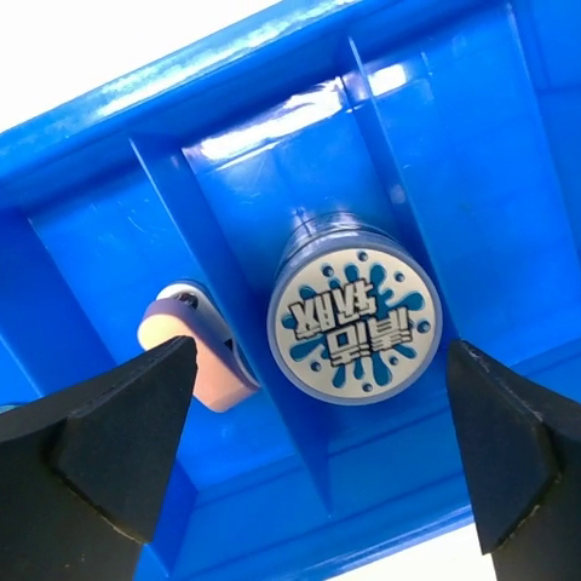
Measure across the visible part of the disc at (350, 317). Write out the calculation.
True size ≈ 6.3 cm
Opposite edges: (288, 379), (410, 258)
Apparent size = √((410 − 288)² + (379 − 258)²) = 172 px
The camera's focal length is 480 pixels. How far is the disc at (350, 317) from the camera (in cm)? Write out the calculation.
Distance = focal length × true size / apparent size = 480 × 6.3 / 172 = 17.6 cm
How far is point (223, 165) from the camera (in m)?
0.220
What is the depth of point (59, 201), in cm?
21.9
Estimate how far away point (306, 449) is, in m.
0.216
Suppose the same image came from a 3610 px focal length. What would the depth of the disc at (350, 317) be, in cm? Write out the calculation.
Distance = focal length × true size / apparent size = 3610 × 6.3 / 172 = 132.2 cm
